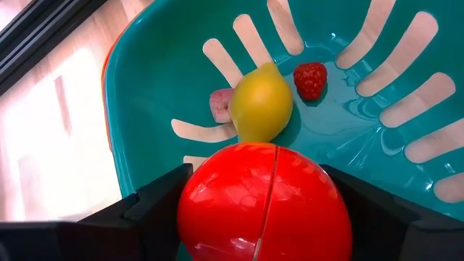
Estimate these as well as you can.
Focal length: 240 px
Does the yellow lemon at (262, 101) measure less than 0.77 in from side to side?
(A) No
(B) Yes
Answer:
(A)
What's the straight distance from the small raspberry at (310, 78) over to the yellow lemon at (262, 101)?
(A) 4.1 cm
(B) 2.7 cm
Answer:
(A)
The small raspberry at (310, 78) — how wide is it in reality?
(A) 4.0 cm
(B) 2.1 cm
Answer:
(B)
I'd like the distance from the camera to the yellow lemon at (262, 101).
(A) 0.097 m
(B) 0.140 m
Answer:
(B)
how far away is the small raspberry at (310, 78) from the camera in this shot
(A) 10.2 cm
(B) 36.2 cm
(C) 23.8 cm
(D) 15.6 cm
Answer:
(D)
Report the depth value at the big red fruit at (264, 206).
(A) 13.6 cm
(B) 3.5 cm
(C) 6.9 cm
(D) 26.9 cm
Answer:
(C)
